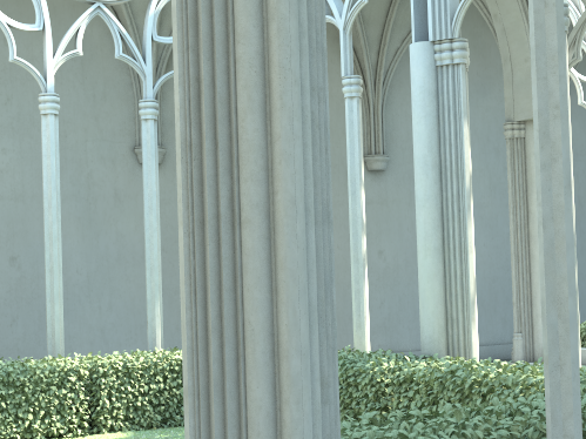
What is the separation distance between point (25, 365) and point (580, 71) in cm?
1556

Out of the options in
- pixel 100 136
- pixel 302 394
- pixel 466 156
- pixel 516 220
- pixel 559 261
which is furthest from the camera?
pixel 100 136

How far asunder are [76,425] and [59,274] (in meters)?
2.02

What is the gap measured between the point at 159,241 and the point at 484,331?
32.1 feet

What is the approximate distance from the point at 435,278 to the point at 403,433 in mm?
5309

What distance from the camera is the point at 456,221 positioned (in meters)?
10.4

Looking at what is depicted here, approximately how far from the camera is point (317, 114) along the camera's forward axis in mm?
4375

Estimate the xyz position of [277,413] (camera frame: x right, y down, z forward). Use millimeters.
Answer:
(-60, 762, 4062)

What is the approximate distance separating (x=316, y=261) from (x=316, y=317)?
0.24 metres

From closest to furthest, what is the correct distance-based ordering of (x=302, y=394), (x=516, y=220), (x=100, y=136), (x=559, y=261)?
(x=302, y=394) < (x=559, y=261) < (x=516, y=220) < (x=100, y=136)

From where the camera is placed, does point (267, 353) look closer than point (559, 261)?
Yes

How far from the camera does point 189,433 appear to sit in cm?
410

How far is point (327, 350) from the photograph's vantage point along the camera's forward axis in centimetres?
435

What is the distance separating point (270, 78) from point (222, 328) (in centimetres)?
101

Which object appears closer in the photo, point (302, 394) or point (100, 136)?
point (302, 394)

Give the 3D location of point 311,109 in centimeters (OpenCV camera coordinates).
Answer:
(8, -46, 436)

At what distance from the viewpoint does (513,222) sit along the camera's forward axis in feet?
52.8

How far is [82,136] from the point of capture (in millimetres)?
17120

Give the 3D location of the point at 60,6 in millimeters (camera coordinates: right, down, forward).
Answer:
(-3792, -3472, 17087)

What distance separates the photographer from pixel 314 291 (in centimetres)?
420

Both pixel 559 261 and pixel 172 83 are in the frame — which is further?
pixel 172 83

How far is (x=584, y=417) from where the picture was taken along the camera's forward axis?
5.79 meters

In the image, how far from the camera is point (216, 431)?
13.4 feet
